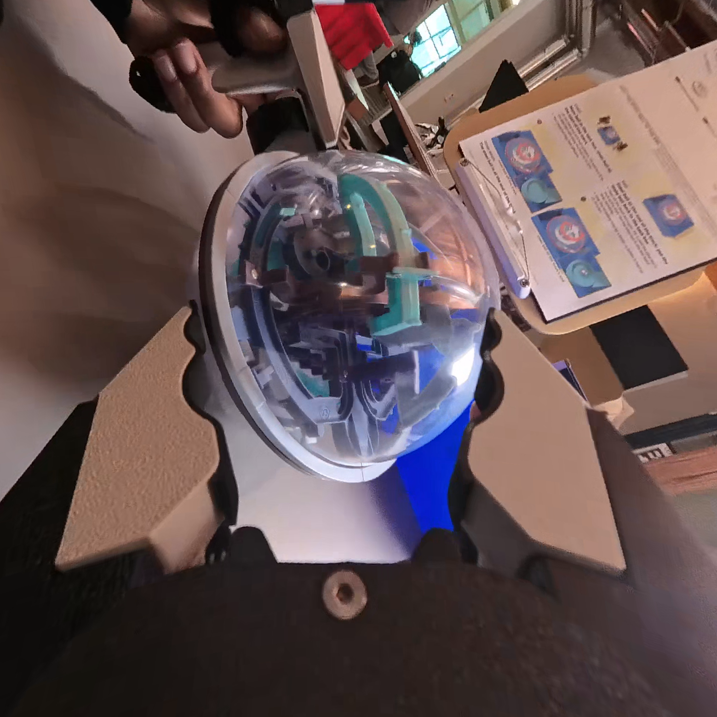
1. Quick check: how far is the instruction sheet at (631, 189) from the surface at (416, 176)? In millimetres, please. Leave out the unit.
495
2. Has the instruction sheet at (631, 189) got more than 700 mm of space between it and the camera? Answer yes or no.
no
3. Estimate the distance from the camera to the surface at (416, 176). In millimetres, please. Leave out the unit.
158
4. Determine whether the surface at (641, 184) is positioned at a distance of less than 300 mm from the camera. Answer yes or no.
no
5. What depth does the camera see the surface at (164, 137) at? In millimetres, please. Leave out the unit.
252
6. From the camera's point of view, is the surface at (500, 39) more than 2000 mm away? Answer yes or no.
yes
